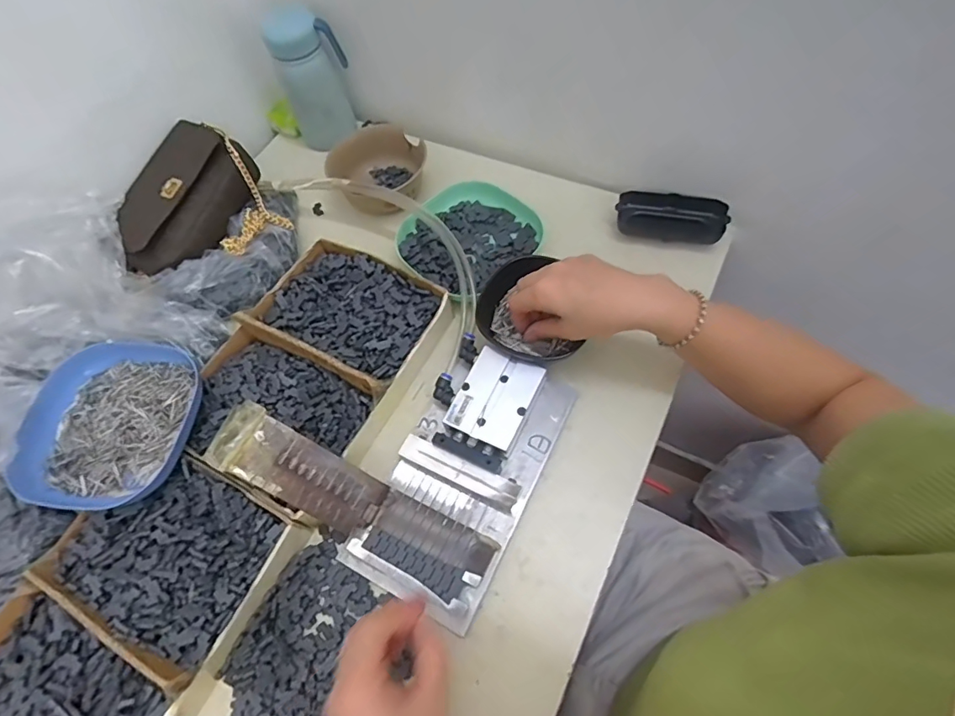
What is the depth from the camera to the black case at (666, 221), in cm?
52.7
